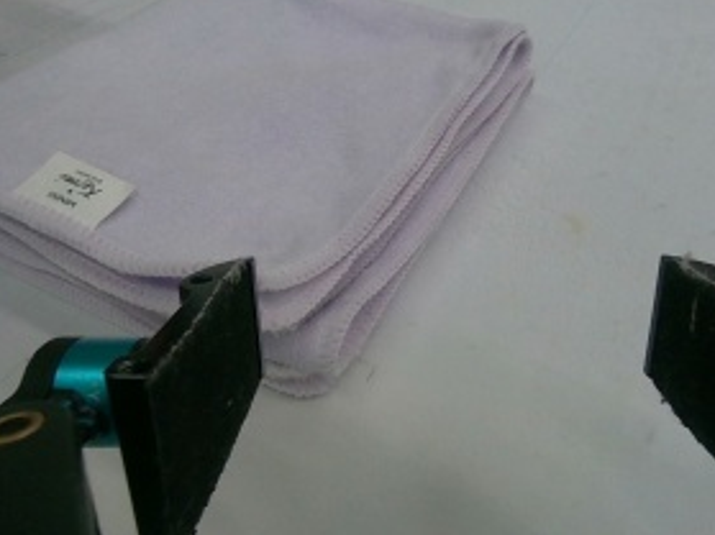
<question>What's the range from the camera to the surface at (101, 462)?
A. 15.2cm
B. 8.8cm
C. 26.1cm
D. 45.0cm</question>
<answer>A</answer>
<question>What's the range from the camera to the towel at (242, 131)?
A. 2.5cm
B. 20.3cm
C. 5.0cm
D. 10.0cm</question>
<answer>B</answer>
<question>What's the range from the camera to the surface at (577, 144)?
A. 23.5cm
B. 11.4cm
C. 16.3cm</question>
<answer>A</answer>
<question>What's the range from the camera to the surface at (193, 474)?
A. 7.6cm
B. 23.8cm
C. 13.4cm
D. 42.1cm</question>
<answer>A</answer>
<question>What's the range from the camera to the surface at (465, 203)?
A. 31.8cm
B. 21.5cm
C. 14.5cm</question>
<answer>B</answer>
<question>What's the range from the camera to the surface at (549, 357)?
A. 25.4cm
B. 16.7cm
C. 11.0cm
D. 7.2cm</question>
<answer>B</answer>
